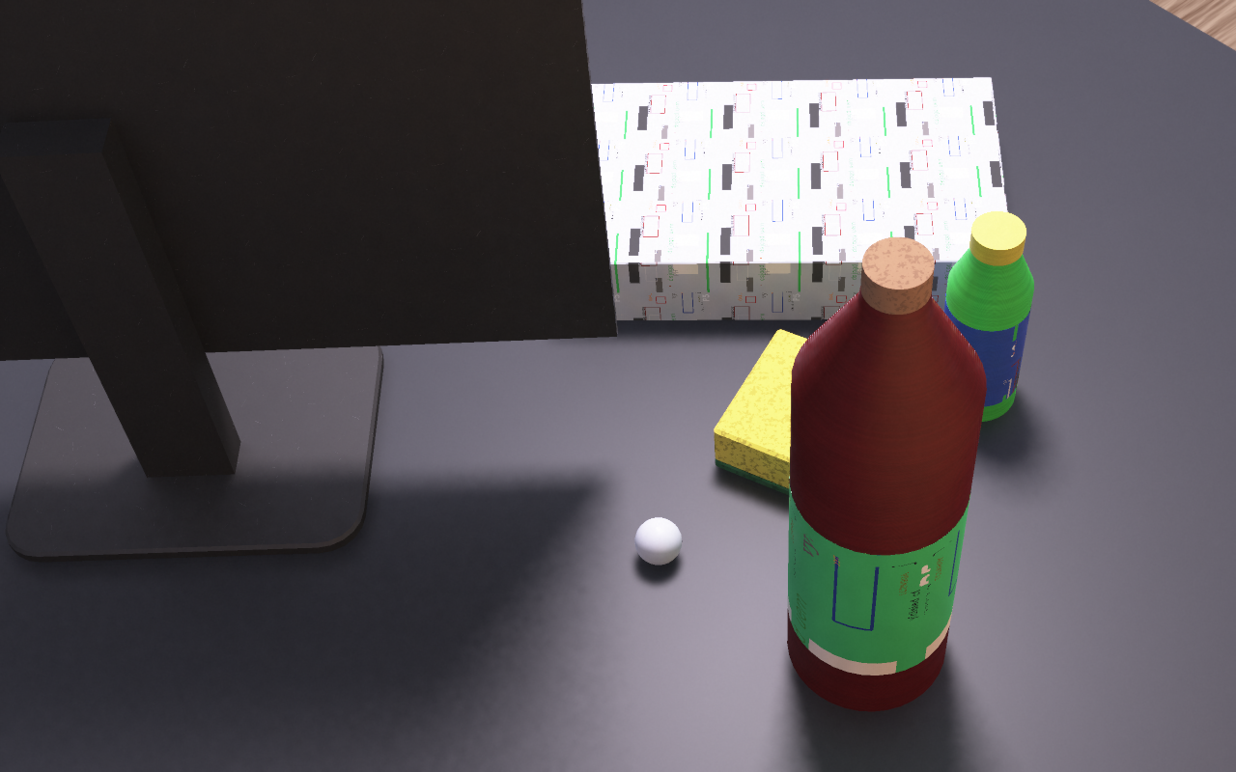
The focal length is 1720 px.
From the camera, how far is the box near 786,188? Roughly is fine. Tell me briefly.
Maybe 1.11 meters.
What's the depth of the bottle near 880,484 in this frame? Roughly is fine. Tell me briefly.
Maybe 0.77 meters.
Now determine: the spot at pixel 833,4 or the monitor near 271,240, which is farther from the camera? Tell me briefly.
The spot at pixel 833,4, I'd say.
camera to the spot at pixel 308,46 longer than camera to the spot at pixel 1194,446? Answer yes or no.
No.
Does the gap between the lens and the spot at pixel 905,629 exceed 0.3 meters? Answer yes or no.
Yes.
Range to the spot at pixel 628,136? Roughly is fine. Tell me briefly.
Maybe 1.15 meters.
